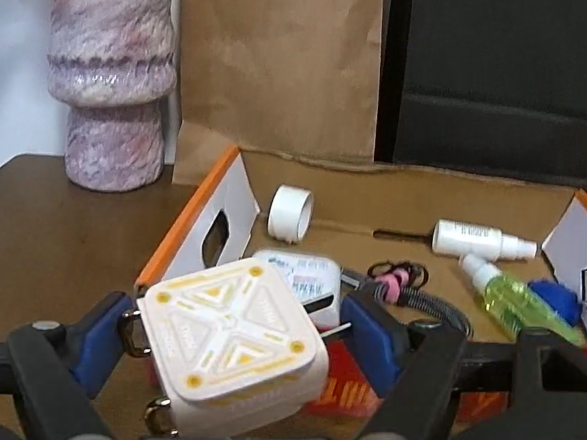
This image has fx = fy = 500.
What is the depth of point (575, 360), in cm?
7.6
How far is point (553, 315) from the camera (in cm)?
28.7
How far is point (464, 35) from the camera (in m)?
0.411
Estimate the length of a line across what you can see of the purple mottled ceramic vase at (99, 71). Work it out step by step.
Real span ~ 12.5 cm
Edges: (50, 72), (175, 70)
Span in the image = sqrt((175 - 50)**2 + (72 - 70)**2) = 125 px
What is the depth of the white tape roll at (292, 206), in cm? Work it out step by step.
Real span ~ 4.5 cm
Edges: (283, 241), (297, 188)
Span in the image = sqrt((297 - 283)**2 + (241 - 188)**2) = 55 px
Distance = focal length * real span / span in the image = 500 * 4.5 / 55 = 40.9 cm
